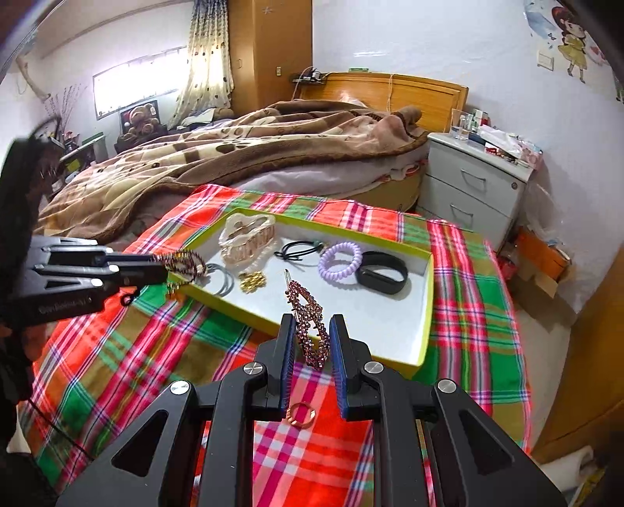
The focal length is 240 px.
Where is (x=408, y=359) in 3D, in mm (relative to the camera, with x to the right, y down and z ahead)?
(88, 88, 192)

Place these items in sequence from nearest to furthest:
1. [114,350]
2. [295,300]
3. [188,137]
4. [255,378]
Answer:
[255,378]
[295,300]
[114,350]
[188,137]

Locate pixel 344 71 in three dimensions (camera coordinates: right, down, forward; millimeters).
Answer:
(260, -1467, 1408)

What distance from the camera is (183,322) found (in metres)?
0.23

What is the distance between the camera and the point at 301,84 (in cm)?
164.8

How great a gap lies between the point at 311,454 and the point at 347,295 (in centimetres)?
16.3

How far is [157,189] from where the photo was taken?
480 mm

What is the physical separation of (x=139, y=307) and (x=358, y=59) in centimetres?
192.6

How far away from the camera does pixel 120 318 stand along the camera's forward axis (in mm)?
218

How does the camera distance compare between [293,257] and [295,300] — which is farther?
[293,257]

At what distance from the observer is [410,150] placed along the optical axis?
27.84 inches

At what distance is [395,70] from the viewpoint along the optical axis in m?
1.09

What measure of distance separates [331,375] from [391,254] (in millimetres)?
162

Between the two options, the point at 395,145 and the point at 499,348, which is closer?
the point at 499,348

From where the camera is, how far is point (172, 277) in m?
0.18

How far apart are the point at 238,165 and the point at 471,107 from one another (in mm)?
1189

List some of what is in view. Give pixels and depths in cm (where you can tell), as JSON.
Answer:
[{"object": "lilac coil tie", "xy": [339, 263]}, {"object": "black hair tie", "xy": [298, 252]}, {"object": "plaid cloth", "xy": [117, 371], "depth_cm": 17.0}, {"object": "black band", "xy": [382, 271]}, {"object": "gold ring", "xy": [300, 415]}, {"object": "rhinestone hair clip", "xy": [308, 324]}]

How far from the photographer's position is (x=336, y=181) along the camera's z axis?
65.6cm
